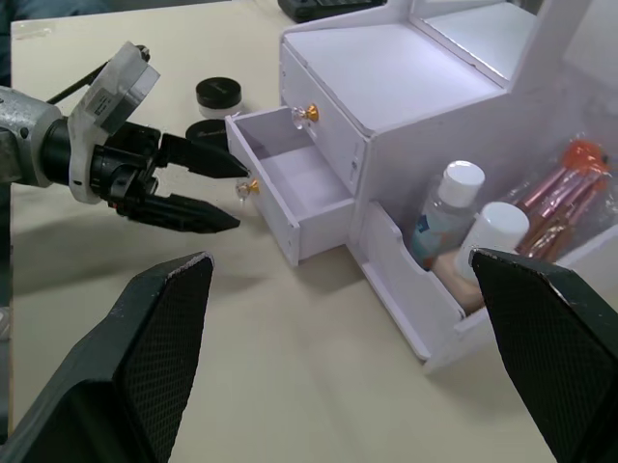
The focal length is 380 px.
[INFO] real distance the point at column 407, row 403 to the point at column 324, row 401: 2.2 inches
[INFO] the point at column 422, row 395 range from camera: 10.0 inches
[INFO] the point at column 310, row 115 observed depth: 11.8 inches
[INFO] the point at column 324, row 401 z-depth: 9.7 inches
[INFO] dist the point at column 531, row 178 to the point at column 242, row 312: 10.2 inches
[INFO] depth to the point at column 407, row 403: 9.8 inches
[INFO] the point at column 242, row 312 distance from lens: 11.3 inches
